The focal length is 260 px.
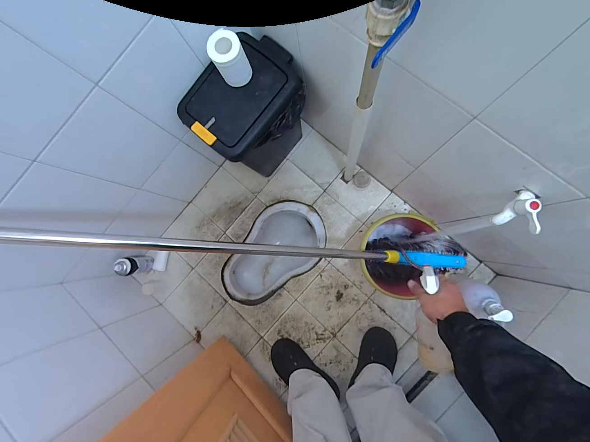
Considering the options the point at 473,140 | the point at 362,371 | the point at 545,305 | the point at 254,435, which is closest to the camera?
the point at 473,140

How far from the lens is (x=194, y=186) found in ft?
3.473

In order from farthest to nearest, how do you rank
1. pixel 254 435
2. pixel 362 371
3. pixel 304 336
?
pixel 304 336, pixel 362 371, pixel 254 435

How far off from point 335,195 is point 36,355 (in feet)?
3.204

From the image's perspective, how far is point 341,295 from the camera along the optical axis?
1.015 meters

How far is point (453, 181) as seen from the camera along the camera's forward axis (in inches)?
25.43

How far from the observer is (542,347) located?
641 millimetres

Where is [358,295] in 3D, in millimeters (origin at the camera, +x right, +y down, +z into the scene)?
(243, 284, 1003)

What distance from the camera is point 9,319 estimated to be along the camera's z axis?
70.0 cm

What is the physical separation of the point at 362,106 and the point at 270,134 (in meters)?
0.302

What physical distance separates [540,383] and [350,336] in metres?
0.725

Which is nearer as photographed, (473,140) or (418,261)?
(473,140)

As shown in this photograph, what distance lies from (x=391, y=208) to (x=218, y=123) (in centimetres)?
67.5

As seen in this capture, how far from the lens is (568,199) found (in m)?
0.421

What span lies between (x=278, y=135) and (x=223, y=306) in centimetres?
71.7

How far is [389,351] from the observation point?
3.018 ft

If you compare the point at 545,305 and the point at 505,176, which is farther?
the point at 545,305

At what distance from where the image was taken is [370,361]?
2.984 feet

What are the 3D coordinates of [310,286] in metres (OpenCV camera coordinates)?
(0.061, 0.257, 1.035)

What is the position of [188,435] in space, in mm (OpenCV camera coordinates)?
(-248, 498, 613)

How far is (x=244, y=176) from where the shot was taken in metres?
1.089

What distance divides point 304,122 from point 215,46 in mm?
530

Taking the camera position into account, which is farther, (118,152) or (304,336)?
(304,336)
